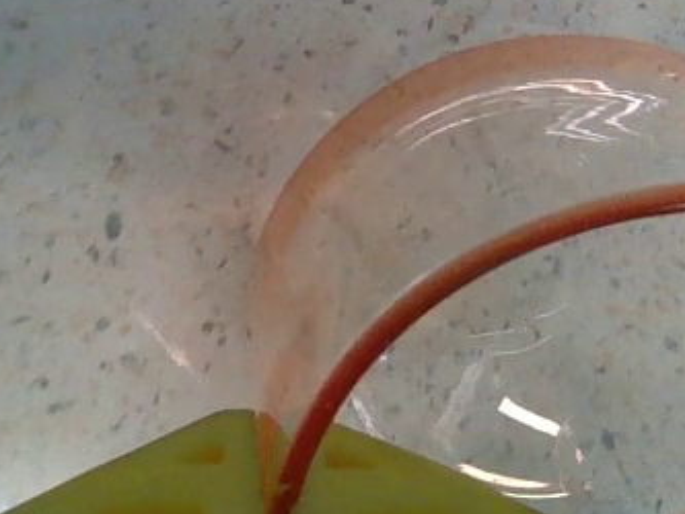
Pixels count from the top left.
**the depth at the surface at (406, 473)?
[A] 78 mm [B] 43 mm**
A

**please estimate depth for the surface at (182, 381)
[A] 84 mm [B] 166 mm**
B

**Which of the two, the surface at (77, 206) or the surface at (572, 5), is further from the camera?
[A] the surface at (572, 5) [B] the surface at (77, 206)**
A

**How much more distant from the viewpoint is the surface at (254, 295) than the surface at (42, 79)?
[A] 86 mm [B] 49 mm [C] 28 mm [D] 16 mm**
C

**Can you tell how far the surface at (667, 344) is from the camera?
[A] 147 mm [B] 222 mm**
B

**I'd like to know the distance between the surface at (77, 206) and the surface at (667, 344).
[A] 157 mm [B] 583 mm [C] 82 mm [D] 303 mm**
A

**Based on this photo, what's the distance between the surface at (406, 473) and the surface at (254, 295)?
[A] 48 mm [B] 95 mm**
B

